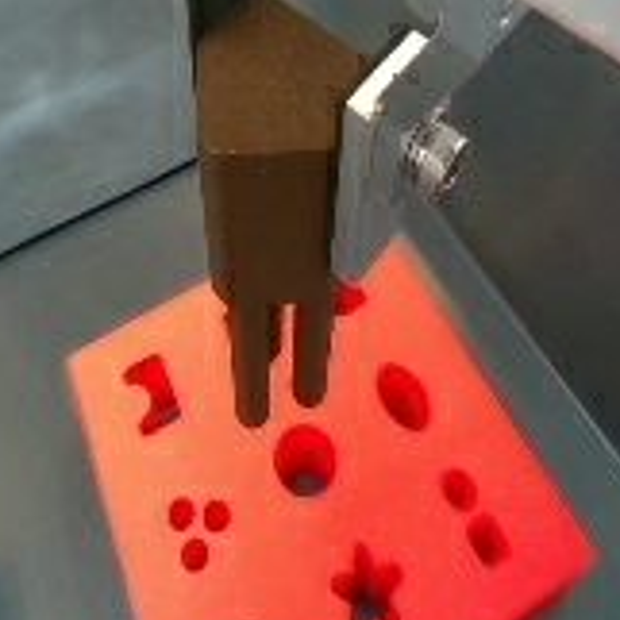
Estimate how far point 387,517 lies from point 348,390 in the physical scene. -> 65 millimetres
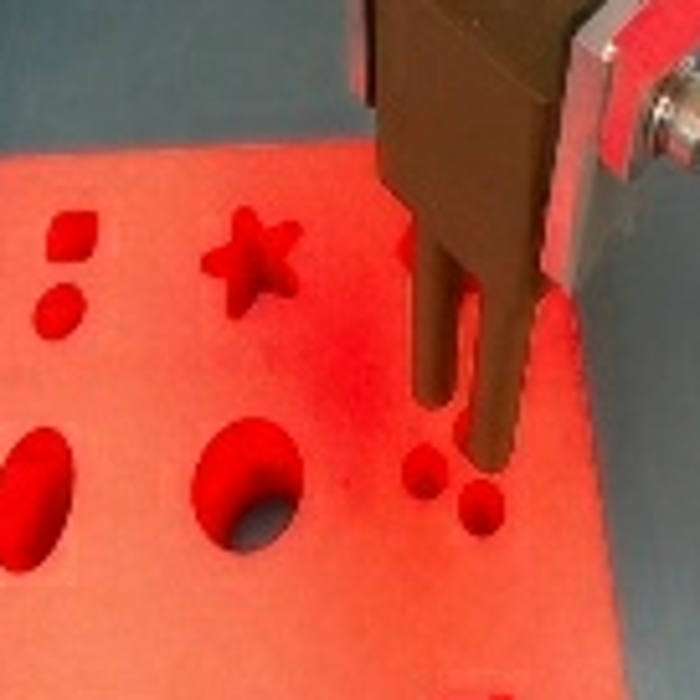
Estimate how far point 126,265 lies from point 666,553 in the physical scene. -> 216 millimetres
